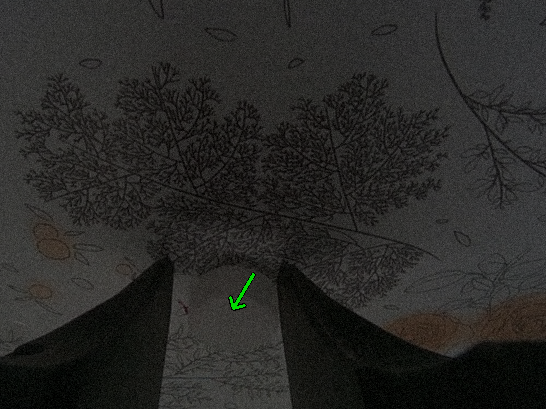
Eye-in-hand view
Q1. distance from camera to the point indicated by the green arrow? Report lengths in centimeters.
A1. About 15 cm.

